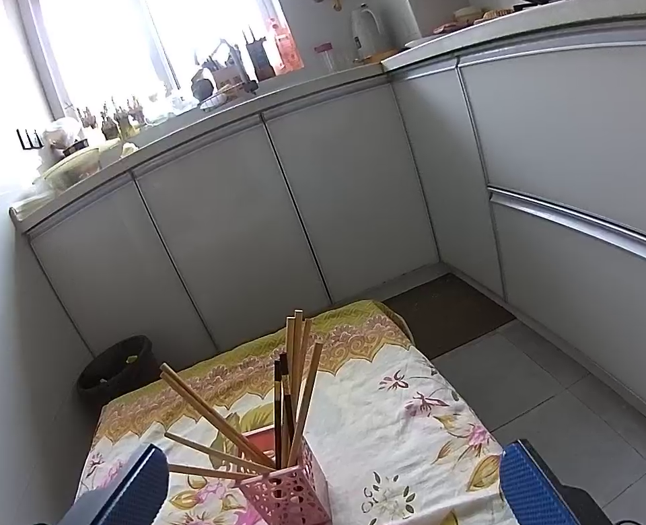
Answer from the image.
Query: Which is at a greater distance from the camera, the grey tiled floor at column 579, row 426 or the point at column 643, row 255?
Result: the grey tiled floor at column 579, row 426
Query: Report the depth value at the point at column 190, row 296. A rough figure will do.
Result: 1231mm
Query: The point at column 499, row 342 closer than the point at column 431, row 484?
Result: no
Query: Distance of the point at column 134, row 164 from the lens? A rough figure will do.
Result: 1082mm
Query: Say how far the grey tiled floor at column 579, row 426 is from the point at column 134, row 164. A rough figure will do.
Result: 1292mm
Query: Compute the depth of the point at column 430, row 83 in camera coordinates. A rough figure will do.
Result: 977mm
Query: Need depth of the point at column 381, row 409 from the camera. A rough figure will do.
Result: 525mm
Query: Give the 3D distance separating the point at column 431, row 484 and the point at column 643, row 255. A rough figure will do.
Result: 488mm
